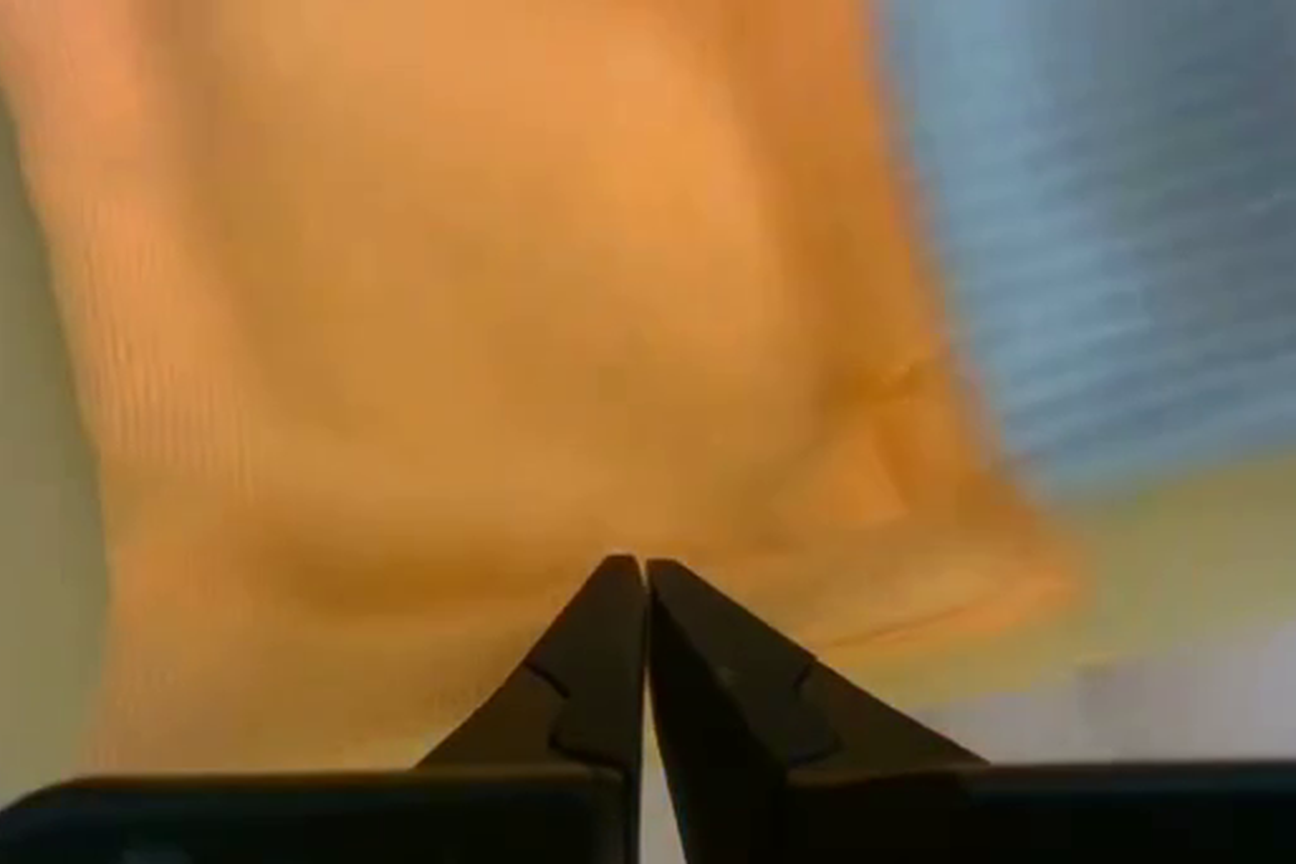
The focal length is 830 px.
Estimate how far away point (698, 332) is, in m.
0.153
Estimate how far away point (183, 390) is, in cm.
14.7
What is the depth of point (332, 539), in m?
0.150
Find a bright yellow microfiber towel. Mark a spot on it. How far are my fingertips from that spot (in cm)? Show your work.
Where the fingertips would meet: at (660, 594), depth ≈ 10.9 cm
Bright yellow microfiber towel: at (493, 274), depth ≈ 15.2 cm
Ahead = object depth − fingertip depth = 15.2 − 10.9 = 4.3 cm
Right of the fingertips ≈ -2.7 cm
Down from the fingertips ≈ -5.2 cm
Distance = √(ahead² + right² + down²) = √(4.3² + (-2.7)² + (-5.2)²) = 7.3 cm
